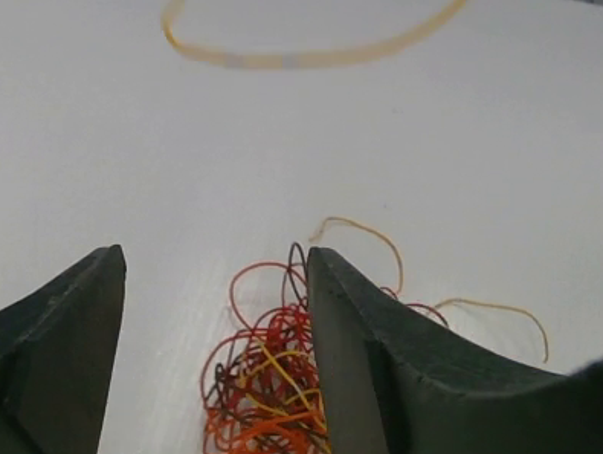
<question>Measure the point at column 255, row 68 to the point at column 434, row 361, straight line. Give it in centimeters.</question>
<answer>Roughly 42.5 cm in a straight line.</answer>
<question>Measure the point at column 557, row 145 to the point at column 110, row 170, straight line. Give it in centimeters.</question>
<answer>Roughly 33.5 cm in a straight line.</answer>
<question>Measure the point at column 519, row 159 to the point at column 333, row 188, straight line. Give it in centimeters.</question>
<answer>Roughly 14.7 cm in a straight line.</answer>
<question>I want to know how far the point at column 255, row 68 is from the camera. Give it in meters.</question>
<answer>Looks like 0.476 m.</answer>
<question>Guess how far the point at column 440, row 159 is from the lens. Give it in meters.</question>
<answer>I'd say 0.450 m.</answer>
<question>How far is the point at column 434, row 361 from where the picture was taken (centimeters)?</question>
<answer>Maybe 8.1 cm.</answer>
